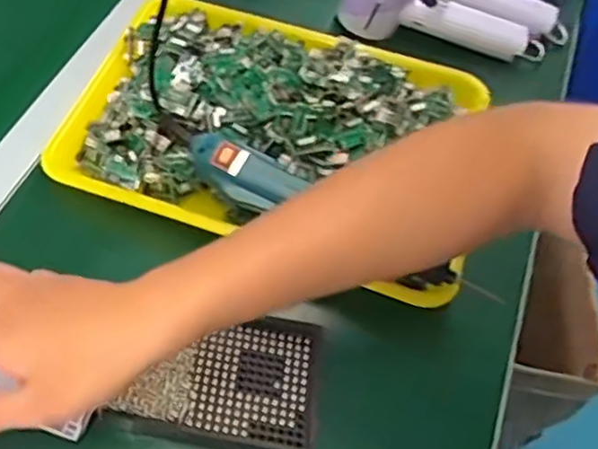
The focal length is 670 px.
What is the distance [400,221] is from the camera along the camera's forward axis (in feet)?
1.280

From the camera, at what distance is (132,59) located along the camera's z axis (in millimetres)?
590

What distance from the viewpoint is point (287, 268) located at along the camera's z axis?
0.376 meters

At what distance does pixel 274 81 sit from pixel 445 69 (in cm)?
17.5

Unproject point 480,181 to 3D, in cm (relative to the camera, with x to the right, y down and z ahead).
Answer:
(9.4, -2.4, 38.4)

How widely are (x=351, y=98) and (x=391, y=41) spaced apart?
161mm

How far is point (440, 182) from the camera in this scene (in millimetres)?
384

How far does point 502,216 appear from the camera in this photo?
39.5 cm

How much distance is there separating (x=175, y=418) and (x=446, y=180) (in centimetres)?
22.4

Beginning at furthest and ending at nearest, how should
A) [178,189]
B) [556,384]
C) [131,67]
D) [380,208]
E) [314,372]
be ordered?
1. [556,384]
2. [131,67]
3. [178,189]
4. [314,372]
5. [380,208]

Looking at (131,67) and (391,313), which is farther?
(131,67)

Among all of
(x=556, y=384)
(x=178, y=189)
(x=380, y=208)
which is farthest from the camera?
(x=556, y=384)

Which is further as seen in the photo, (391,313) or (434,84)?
(434,84)

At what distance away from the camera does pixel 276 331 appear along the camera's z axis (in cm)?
47.8

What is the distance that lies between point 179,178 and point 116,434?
0.201 metres

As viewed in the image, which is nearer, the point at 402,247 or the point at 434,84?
the point at 402,247

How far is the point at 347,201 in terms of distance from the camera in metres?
0.379

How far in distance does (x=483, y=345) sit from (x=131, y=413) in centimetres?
24.6

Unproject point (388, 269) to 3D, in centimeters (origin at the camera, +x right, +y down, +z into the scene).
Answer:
(4.8, 2.5, 40.4)

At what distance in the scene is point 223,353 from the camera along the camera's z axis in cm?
46.9

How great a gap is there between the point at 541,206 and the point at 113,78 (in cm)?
37.3

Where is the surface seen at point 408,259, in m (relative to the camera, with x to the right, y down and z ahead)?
(0.060, 0.019, 0.404)

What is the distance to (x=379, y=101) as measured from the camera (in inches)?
21.86
